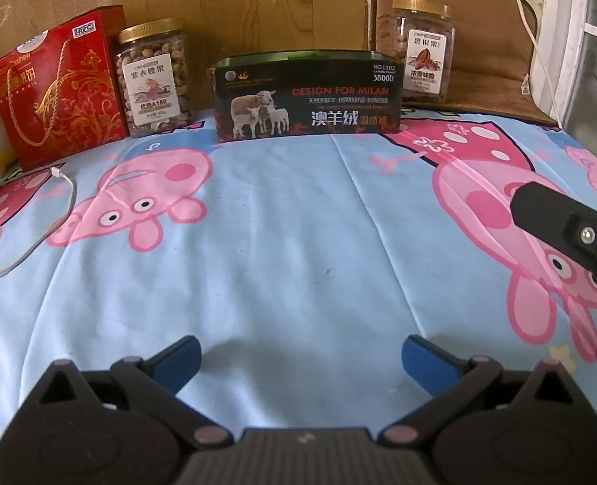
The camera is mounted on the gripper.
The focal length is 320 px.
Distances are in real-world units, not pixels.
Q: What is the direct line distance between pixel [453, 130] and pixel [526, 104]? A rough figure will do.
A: About 0.34 meters.
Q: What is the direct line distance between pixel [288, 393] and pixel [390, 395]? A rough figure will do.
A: About 0.05 meters.
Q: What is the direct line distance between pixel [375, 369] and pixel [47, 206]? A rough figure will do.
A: About 0.33 meters.
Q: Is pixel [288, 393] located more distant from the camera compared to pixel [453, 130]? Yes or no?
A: No.
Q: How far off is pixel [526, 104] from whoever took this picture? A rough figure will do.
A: About 0.49 meters.
